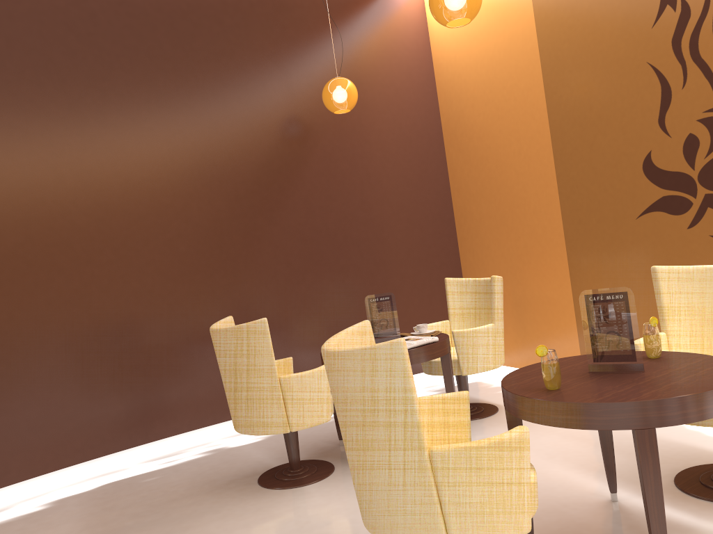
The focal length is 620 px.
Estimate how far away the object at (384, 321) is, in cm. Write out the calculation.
Opposite edges: (378, 294), (385, 341)
Real size ≈ 32.4 cm
Apparent size = sqrt((385 - 378)^2 + (341 - 294)^2) = 48 px
Distance from the camera = focal length * real size / apparent size = 620 * 32.4 / 48 = 418.5 cm
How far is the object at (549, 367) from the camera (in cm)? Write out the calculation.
Opposite edges: (543, 345), (555, 390)
Real size ≈ 17.5 cm
Apparent size = sqrt((555 - 543)^2 + (390 - 345)^2) = 47 px
Distance from the camera = focal length * real size / apparent size = 620 * 17.5 / 47 = 230.9 cm
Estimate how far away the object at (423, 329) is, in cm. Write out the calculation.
Opposite edges: (413, 330), (436, 330)
Real size ≈ 15.9 cm
Apparent size = 436 - 413 = 23 px
Distance from the camera = focal length * real size / apparent size = 620 * 15.9 / 23 = 428.6 cm
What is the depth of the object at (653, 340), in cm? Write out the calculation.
Opposite edges: (650, 317), (656, 358)
Real size ≈ 17.4 cm
Apparent size = sqrt((656 - 650)^2 + (358 - 317)^2) = 41 px
Distance from the camera = focal length * real size / apparent size = 620 * 17.4 / 41 = 263.1 cm
